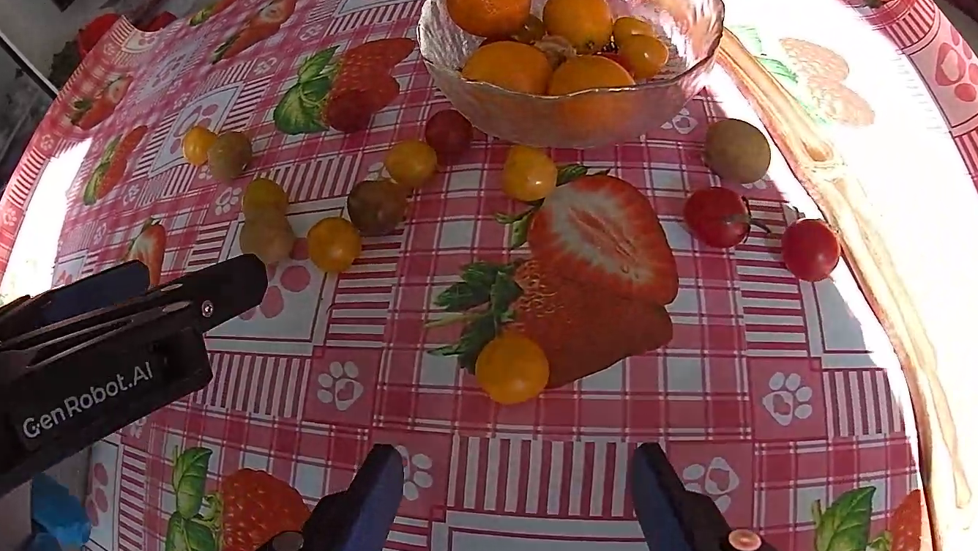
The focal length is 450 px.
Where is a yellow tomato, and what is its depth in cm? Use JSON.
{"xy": [512, 368], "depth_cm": 12.9}
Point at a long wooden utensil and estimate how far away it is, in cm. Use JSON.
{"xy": [885, 279], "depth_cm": 12.6}
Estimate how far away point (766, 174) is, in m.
0.15
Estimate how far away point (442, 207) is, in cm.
17.0
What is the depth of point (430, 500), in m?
0.14
